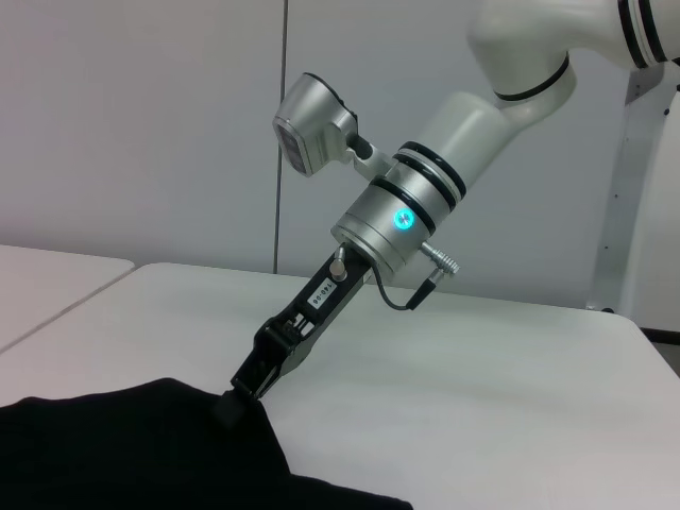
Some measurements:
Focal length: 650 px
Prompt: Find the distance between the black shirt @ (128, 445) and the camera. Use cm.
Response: About 41.0 cm from the camera.

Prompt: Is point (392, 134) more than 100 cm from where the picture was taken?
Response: No.

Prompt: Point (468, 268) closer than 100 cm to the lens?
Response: Yes.

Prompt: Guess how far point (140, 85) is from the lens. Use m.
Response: Approximately 0.752 m.

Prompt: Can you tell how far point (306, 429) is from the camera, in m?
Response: Approximately 0.456 m.

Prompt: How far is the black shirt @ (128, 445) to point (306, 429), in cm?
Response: That's roughly 11.9 cm.

